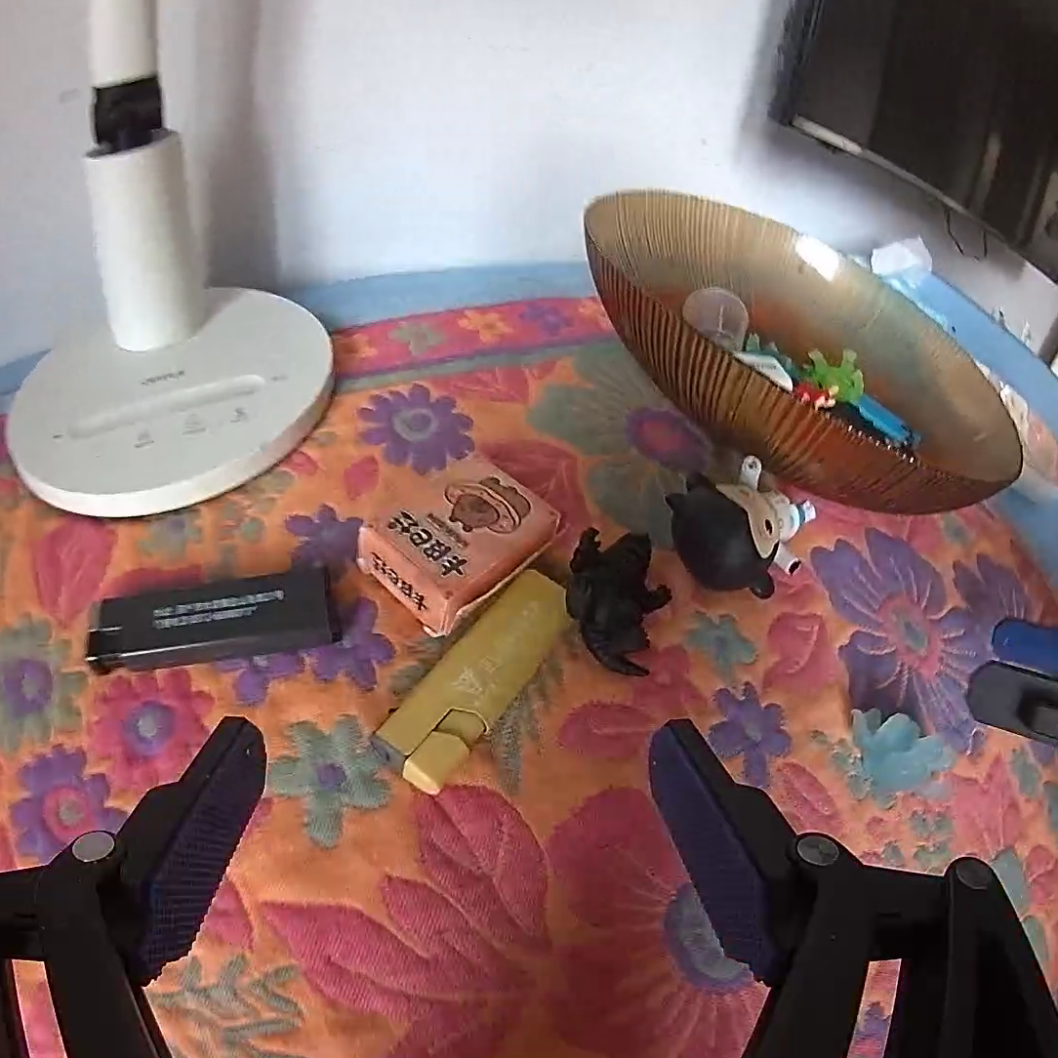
How wide is the gold lighter near (505,647) where the fingers would close on it? I need it in centimeters. Digits only.
2.3
Which is more close to camera, the lamp near (157,414) or the amber bowl near (656,246)?
lamp
Which one is more distant from the lens: the gold lighter near (505,647) or the flowery cloth near (488,978)?
gold lighter
